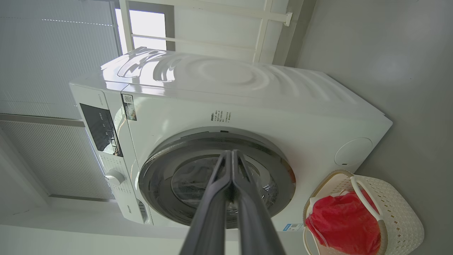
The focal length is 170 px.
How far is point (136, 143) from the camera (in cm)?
46.8
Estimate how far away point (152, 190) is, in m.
0.524
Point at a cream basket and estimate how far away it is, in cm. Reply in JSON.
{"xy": [398, 221], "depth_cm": 35.8}
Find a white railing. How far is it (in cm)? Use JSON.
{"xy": [268, 16], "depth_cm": 108.3}
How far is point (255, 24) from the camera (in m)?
1.152
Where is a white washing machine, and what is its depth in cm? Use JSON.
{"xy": [175, 106], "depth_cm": 41.1}
